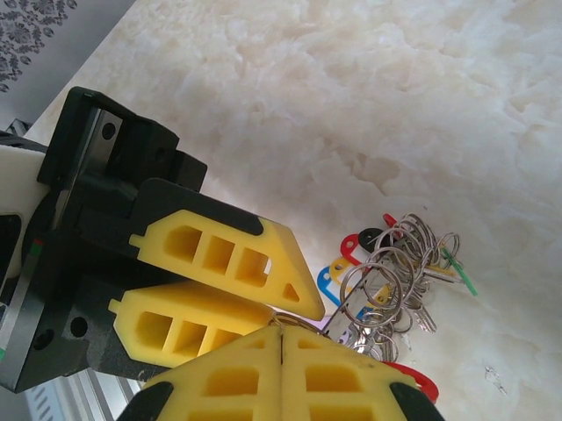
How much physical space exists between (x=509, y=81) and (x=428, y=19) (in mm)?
96

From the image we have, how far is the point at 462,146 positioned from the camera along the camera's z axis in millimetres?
255

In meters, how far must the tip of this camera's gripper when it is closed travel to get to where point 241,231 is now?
0.04

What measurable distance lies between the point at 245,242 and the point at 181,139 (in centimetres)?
31.7

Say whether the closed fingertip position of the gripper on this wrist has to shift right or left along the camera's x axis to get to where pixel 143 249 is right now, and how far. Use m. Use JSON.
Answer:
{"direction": "left", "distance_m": 0.042}

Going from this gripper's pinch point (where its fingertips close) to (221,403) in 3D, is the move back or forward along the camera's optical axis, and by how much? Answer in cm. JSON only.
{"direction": "back", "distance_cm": 3.4}

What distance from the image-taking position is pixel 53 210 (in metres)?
0.12

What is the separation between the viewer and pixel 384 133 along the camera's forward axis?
0.29 meters

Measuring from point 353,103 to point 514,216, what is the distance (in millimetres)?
157

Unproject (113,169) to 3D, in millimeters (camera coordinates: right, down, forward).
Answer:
(-62, -16, 127)

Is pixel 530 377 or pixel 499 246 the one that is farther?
pixel 499 246

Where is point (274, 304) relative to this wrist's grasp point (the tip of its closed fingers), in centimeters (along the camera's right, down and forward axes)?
(-0.3, -0.7, 1.5)

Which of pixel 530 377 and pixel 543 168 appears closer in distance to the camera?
pixel 530 377

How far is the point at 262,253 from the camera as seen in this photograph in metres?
0.11

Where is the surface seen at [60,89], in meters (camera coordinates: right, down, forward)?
(-0.394, -0.223, 0.608)

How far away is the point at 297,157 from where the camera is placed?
316mm

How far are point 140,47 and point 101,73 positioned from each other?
3.17 inches

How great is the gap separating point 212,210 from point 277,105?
264 mm

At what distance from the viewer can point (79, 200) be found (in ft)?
0.35

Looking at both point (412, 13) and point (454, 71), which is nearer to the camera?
point (454, 71)

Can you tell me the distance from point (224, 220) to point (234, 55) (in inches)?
13.81

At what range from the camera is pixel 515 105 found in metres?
0.25

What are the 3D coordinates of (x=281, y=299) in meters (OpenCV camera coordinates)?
(0.000, 0.027, 0.109)

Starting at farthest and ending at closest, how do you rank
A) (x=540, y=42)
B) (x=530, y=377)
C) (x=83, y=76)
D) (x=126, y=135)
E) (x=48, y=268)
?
(x=83, y=76) → (x=540, y=42) → (x=530, y=377) → (x=126, y=135) → (x=48, y=268)

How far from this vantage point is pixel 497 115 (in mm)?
251

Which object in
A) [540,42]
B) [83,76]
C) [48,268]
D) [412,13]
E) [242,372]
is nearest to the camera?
[242,372]

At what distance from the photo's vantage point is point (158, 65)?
0.46m
